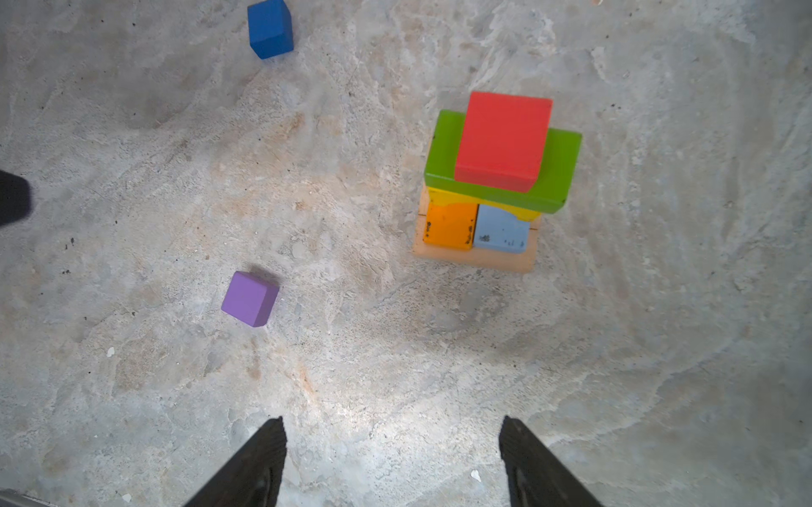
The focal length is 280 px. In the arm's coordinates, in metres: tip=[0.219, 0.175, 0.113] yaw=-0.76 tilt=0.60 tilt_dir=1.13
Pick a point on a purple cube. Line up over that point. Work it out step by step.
Purple cube: pixel (249, 300)
Going straight down, the gripper lands at: (421, 366)
Error right in the picture ≈ -0.122 m
Error up in the picture ≈ 0.043 m
Picture right, in the arm's axes = (cos(yaw), sin(yaw)) = (cos(-0.76), sin(-0.76)) = (0.725, -0.689)
Picture up, in the arm's axes = (-sin(yaw), cos(yaw)) = (0.689, 0.725)
Move = error right × picture right + error up × picture up = -0.122 × (0.725, -0.689) + 0.043 × (0.689, 0.725) = (-0.059, 0.115) m
Target = tip + move = (0.219, 0.175) + (-0.059, 0.115) = (0.160, 0.290) m
Distance to move = √((-0.059)² + 0.115²) = 0.129 m
Lined up before moving (within 0.02 m)? 0.129 ≥ 0.02, so no
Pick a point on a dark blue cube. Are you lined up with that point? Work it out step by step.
Dark blue cube: pixel (275, 28)
Going straight down, the gripper lands at: (421, 366)
Error right in the picture ≈ -0.105 m
Error up in the picture ≈ 0.234 m
Picture right, in the arm's axes = (cos(yaw), sin(yaw)) = (cos(-0.76), sin(-0.76)) = (0.725, -0.689)
Picture up, in the arm's axes = (-sin(yaw), cos(yaw)) = (0.689, 0.725)
Move = error right × picture right + error up × picture up = -0.105 × (0.725, -0.689) + 0.234 × (0.689, 0.725) = (0.085, 0.242) m
Target = tip + move = (0.219, 0.175) + (0.085, 0.242) = (0.304, 0.417) m
Distance to move = √(0.085² + 0.242²) = 0.256 m
Lined up (within 0.02 m)? 0.256 ≥ 0.02, so no
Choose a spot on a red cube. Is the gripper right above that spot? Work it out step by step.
Red cube: pixel (506, 120)
Going straight down, the gripper lands at: (421, 366)
Error right in the picture ≈ 0.042 m
Error up in the picture ≈ 0.104 m
Picture right, in the arm's axes = (cos(yaw), sin(yaw)) = (cos(-0.76), sin(-0.76)) = (0.725, -0.689)
Picture up, in the arm's axes = (-sin(yaw), cos(yaw)) = (0.689, 0.725)
Move = error right × picture right + error up × picture up = 0.042 × (0.725, -0.689) + 0.104 × (0.689, 0.725) = (0.102, 0.046) m
Target = tip + move = (0.219, 0.175) + (0.102, 0.046) = (0.321, 0.221) m
Distance to move = √(0.102² + 0.046²) = 0.112 m
Lined up (within 0.02 m)? 0.112 ≥ 0.02, so no
